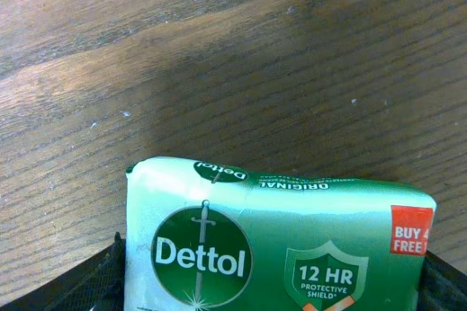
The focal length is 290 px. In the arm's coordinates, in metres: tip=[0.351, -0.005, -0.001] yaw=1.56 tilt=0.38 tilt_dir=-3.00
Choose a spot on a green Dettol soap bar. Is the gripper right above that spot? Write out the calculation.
Green Dettol soap bar: pixel (258, 246)
Going straight down, the gripper lands at: (266, 265)
Offset right in the image ≈ 0.000 m
Offset up in the image ≈ 0.015 m
Image right, in the arm's axes = (cos(yaw), sin(yaw)) = (cos(1.56), sin(1.56)) = (0.011, 1.000)
Image up, in the arm's axes = (-sin(yaw), cos(yaw)) = (-1.000, 0.011)
Move = offset right × image right + offset up × image up = 0.000 × (0.011, 1.000) + 0.015 × (-1.000, 0.011) = (-0.015, 0.000) m
Target = tip + move = (0.351, -0.005) + (-0.015, 0.000) = (0.336, -0.005) m
Distance to move = √((-0.015)² + 0.000²) = 0.015 m
Lined up (within 0.02 m)? 0.015 < 0.02, so yes
